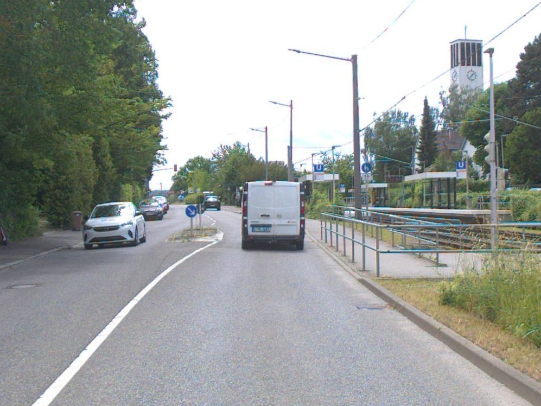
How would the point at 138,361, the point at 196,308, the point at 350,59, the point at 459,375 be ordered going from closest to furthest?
the point at 459,375, the point at 138,361, the point at 196,308, the point at 350,59

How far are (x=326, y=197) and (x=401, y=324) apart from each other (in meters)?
48.2

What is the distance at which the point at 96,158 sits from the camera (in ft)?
193

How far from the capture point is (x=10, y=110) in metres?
27.5

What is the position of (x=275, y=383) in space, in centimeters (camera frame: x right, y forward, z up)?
(5, 739, -145)

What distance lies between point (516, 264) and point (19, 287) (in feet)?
29.4

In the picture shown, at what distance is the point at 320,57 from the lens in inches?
1902

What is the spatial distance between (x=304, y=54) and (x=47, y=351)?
40.7 meters

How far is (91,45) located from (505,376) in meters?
24.5

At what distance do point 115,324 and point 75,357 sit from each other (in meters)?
2.17

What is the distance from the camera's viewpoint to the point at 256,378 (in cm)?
745

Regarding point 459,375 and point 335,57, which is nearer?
point 459,375

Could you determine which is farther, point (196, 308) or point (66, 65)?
point (66, 65)

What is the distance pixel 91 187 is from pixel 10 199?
1833 centimetres

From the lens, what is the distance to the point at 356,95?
48.2 meters

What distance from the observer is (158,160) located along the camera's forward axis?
6791cm

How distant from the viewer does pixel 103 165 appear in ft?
194

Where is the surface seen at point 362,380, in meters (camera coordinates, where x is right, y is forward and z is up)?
(0.78, 7.48, -1.44)

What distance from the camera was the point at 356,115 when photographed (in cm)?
4813

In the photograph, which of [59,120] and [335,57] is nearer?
[59,120]

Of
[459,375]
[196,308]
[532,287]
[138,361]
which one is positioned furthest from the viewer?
[196,308]

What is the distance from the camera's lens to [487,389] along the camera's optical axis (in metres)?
7.15

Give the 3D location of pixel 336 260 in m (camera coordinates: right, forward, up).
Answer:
(1.61, 21.55, -1.34)
